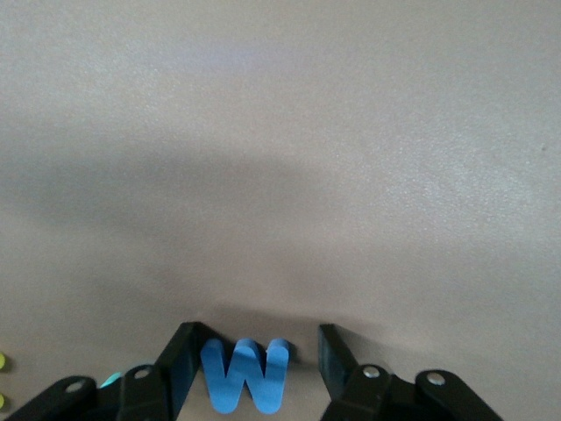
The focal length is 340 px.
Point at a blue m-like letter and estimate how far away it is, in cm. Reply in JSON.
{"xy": [246, 367], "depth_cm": 14.7}
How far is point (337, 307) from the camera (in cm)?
14.8
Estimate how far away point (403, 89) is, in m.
0.14
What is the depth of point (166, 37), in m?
0.14
